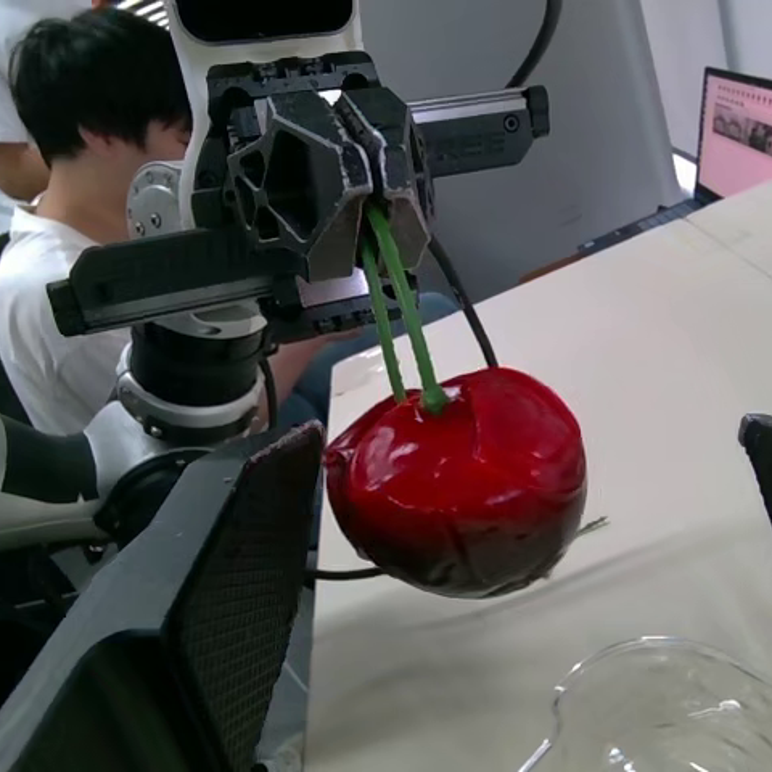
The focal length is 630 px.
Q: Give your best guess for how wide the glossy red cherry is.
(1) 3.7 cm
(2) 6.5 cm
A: 1
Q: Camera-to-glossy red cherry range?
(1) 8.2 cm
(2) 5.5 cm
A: 1
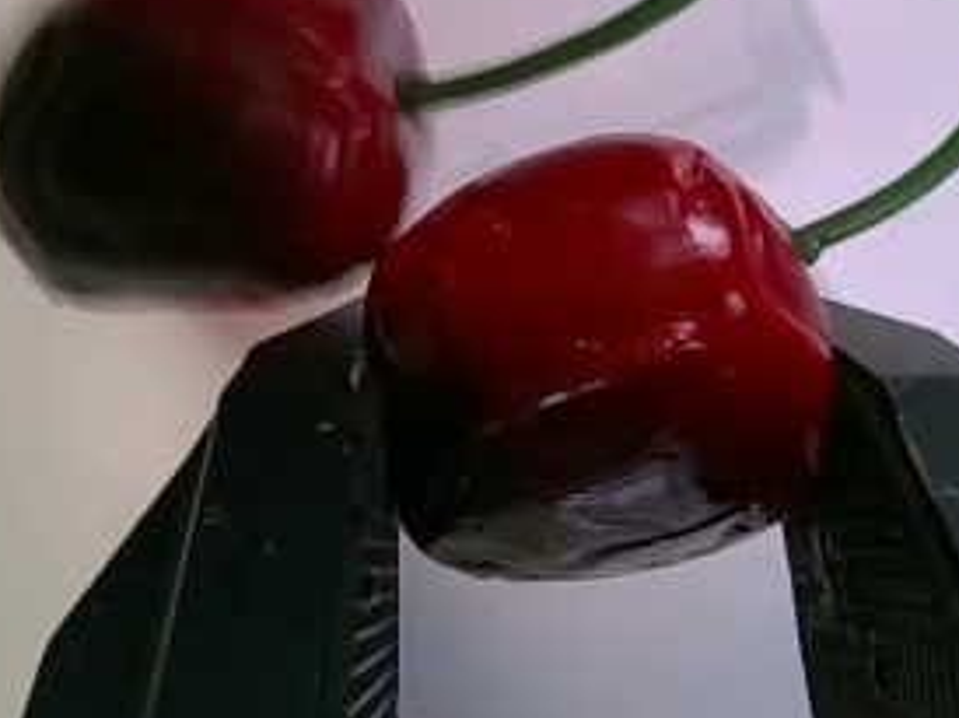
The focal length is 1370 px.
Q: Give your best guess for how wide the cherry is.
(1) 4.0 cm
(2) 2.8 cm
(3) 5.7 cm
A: 2
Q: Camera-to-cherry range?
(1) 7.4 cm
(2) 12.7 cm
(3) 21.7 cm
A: 1
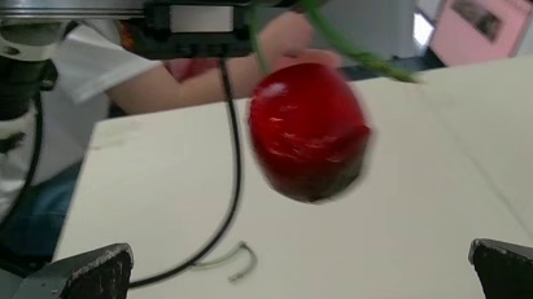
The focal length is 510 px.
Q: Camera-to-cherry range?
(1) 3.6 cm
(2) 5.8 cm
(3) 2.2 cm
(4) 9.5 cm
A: 4
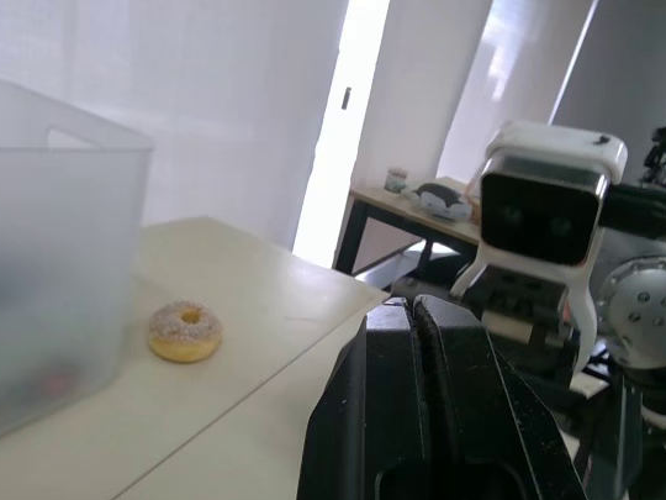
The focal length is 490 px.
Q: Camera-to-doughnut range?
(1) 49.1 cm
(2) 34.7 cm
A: 1
